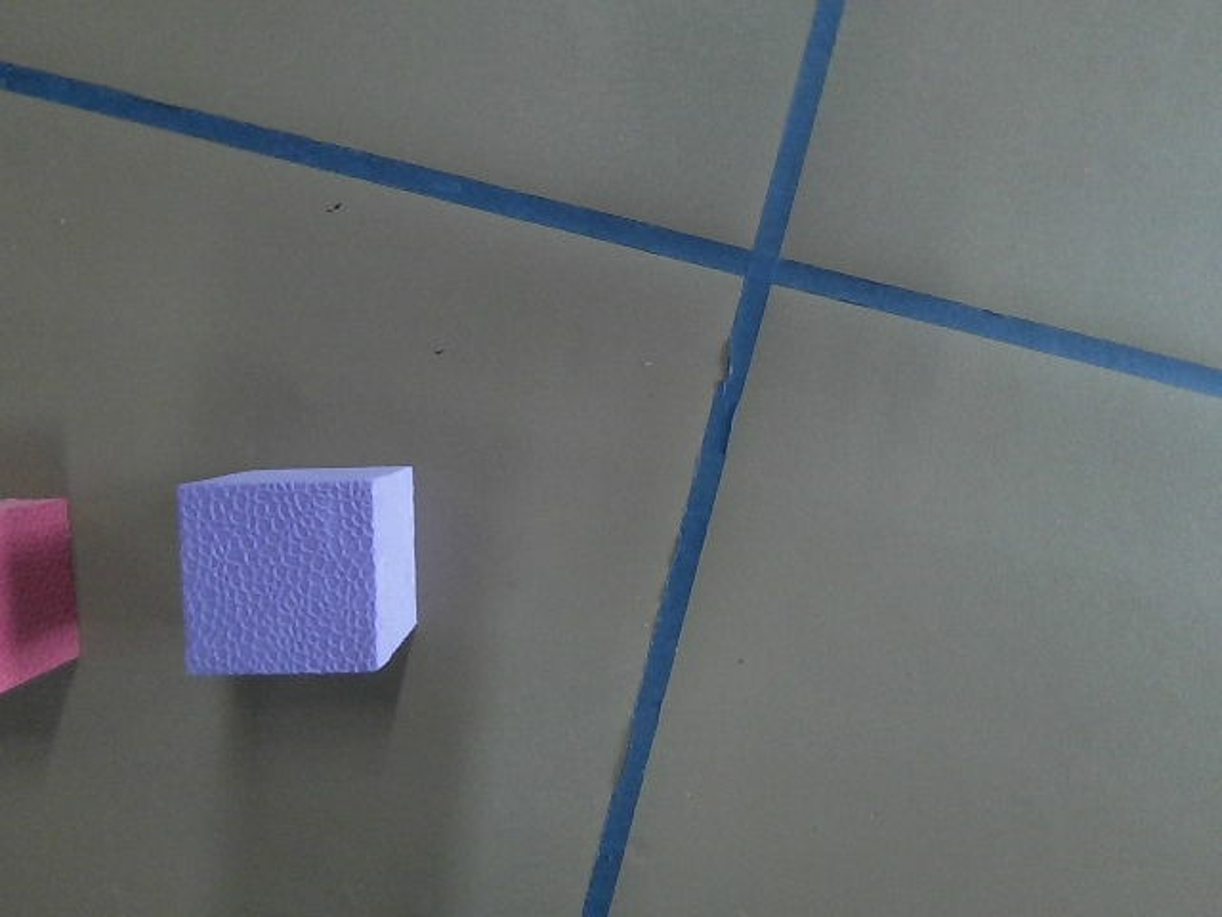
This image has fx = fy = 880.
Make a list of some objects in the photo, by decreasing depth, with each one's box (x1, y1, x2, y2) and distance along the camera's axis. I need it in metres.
- pink foam cube: [0, 499, 80, 692], 0.312 m
- purple foam cube: [178, 466, 416, 674], 0.271 m

